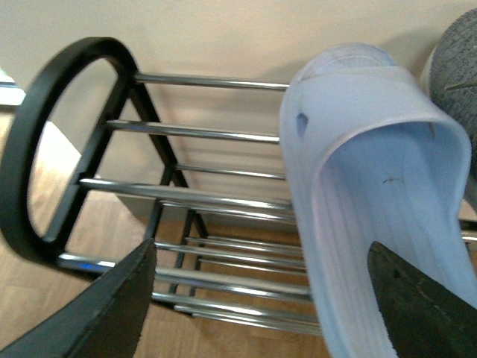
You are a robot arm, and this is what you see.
Q: Teleop question: on the wrist feed, do I drive up or down to aim at the grey knit sneaker at (456, 71)? Tell me briefly.
A: Needs to go up.
Q: how far do I still have to push forward to be even with the grey knit sneaker at (456, 71)
Give it in centimeters. Tell me briefly.
A: Close to 12.3 cm.
Q: how much do we shift the wrist sideways to center the fingers on the grey knit sneaker at (456, 71)
Give it in centimeters. Tell me briefly.
A: Looks like 13.1 cm right.
